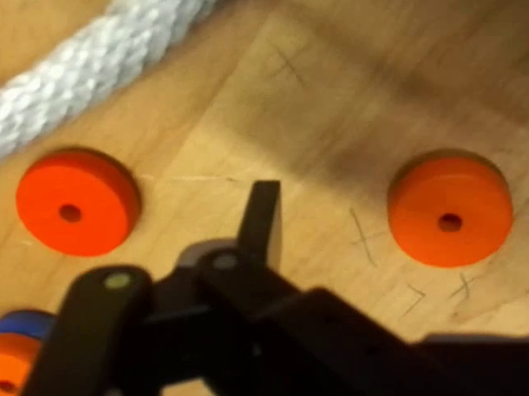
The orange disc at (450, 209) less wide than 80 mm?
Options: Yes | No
Yes
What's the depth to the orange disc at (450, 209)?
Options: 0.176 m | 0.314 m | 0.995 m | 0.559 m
0.176 m
